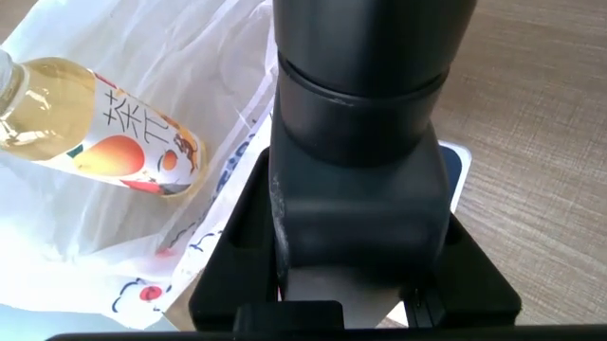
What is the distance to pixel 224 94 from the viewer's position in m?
0.312

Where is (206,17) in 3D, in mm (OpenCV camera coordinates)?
(-92, -145, 296)

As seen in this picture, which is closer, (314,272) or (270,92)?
(314,272)

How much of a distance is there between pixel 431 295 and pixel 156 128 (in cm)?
22.6

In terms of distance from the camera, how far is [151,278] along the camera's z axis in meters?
0.229

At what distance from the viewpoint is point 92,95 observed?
0.628 feet

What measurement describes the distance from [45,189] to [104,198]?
0.159 ft

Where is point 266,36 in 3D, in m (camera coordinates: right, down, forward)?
(-0.036, -0.134, 0.313)

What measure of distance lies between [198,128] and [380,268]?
0.275m

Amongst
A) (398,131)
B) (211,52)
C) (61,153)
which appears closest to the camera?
(398,131)

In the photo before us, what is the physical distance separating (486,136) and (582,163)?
0.064 metres

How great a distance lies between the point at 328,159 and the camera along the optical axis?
0.070 meters

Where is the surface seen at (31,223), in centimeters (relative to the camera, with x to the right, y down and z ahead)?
(-22.2, 4.4, 25.4)

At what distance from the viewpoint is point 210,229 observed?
9.27 inches

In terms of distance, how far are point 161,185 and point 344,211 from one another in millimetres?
232

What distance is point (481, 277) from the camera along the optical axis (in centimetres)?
7.5

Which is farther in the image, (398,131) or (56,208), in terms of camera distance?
(56,208)

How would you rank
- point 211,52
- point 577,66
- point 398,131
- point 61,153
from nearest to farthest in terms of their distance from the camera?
1. point 398,131
2. point 61,153
3. point 577,66
4. point 211,52

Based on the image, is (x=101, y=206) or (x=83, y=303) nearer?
(x=83, y=303)

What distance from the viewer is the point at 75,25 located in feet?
0.683

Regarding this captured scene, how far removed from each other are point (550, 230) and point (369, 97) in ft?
0.745

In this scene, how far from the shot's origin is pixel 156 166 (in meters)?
0.239

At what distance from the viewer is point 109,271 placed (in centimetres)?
23.9
